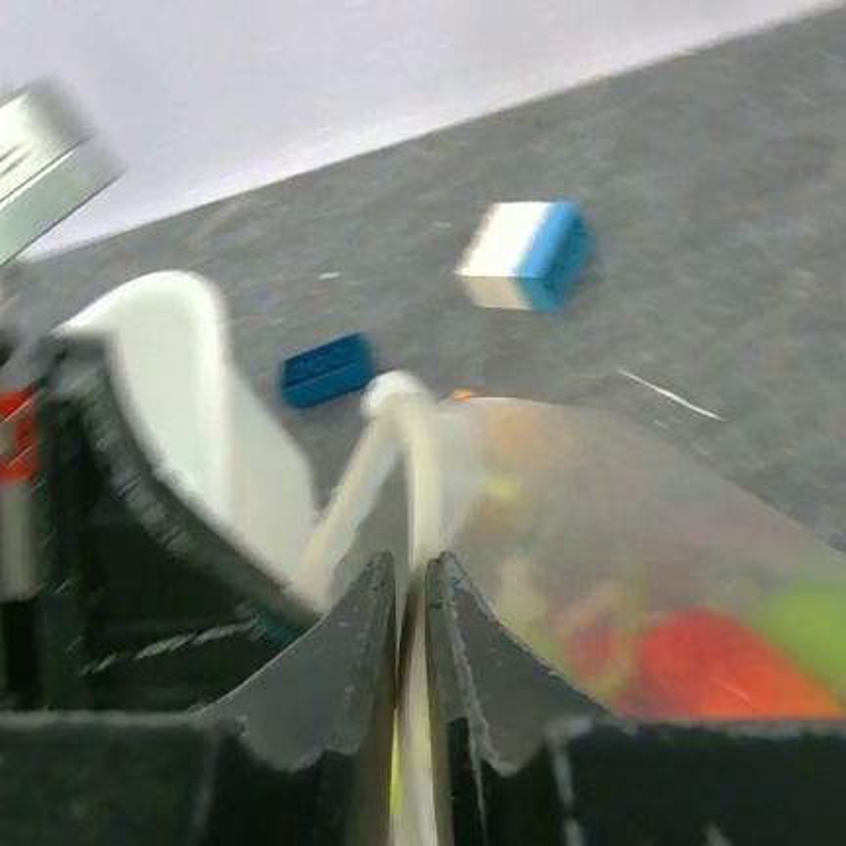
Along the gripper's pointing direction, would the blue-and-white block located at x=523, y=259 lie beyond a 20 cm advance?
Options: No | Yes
Yes
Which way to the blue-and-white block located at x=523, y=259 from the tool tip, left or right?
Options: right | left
right
